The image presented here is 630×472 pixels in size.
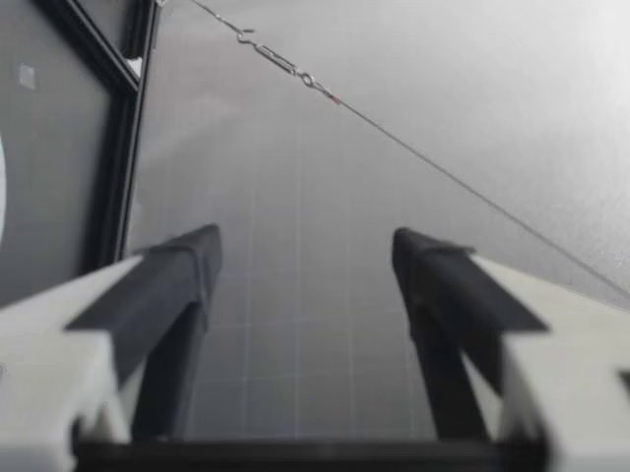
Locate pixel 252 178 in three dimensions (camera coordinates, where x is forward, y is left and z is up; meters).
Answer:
(0.641, 0.061, 0.068)

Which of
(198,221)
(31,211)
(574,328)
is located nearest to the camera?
(574,328)

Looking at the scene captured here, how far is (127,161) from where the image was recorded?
65.0cm

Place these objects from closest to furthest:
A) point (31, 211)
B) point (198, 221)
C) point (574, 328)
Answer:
point (574, 328) → point (31, 211) → point (198, 221)

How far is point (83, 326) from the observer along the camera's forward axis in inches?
2.78

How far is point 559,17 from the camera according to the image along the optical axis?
0.656 m

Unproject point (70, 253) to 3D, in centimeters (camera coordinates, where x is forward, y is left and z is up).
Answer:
(57.6, 22.2, -0.7)

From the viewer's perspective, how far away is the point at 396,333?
0.546m

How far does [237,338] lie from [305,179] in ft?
0.567

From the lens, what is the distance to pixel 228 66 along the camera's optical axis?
0.708 metres

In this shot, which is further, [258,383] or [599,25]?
[599,25]

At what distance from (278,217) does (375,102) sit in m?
0.161

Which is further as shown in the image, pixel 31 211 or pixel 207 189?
pixel 207 189

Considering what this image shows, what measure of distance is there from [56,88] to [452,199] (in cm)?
38.2

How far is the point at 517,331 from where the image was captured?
0.070m

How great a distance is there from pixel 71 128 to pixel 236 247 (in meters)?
0.194

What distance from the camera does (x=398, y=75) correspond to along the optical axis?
663 millimetres

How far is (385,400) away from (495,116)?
301 mm

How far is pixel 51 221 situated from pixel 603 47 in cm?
55.9

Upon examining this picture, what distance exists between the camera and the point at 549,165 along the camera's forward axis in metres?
0.590

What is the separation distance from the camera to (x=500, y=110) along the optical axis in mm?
623

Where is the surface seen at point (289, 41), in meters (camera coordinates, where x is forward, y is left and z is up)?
(0.707, 0.025, 0.230)

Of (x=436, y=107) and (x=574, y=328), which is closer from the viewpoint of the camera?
(x=574, y=328)
